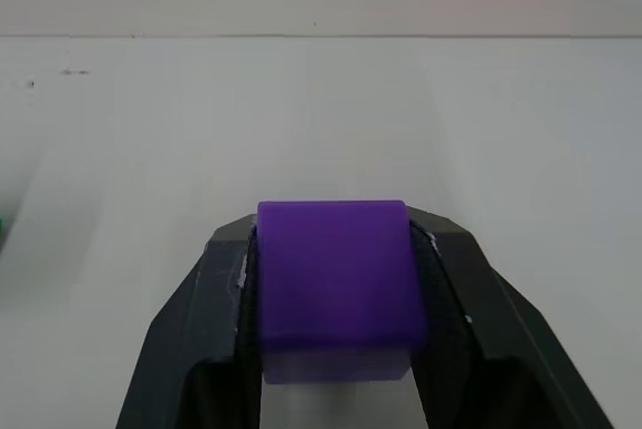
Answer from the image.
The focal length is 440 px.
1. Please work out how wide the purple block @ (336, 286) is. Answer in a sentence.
The true width of the purple block @ (336, 286) is 2.7 cm.
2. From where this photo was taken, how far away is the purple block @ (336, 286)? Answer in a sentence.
From the viewpoint of this photo, the purple block @ (336, 286) is 7.3 cm away.
